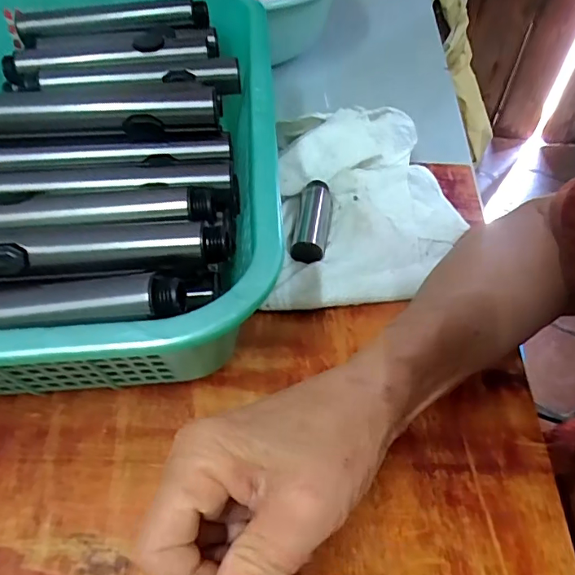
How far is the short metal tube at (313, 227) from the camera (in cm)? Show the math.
Edges: (319, 180), (304, 263)
Actual size ≈ 6.7 cm
Apparent size = √((319 − 304)² + (263 − 180)²) = 84 px
Focal length ≈ 490 px
Depth = focal length × actual size / apparent size = 490 × 6.7 / 84 = 39.1 cm
